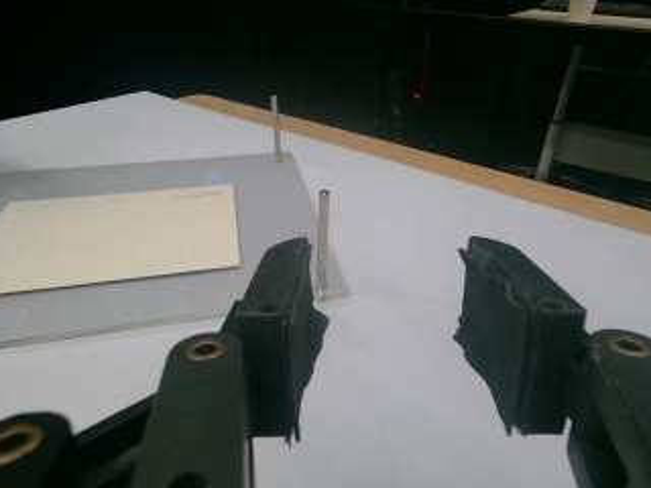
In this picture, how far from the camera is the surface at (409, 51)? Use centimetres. 202.7 cm
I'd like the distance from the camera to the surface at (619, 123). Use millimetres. 1674 mm
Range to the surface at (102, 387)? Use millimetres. 225 mm
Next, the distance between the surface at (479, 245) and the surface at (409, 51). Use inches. 84.9 in
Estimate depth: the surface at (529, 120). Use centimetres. 187.9 cm
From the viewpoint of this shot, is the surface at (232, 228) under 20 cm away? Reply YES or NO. NO
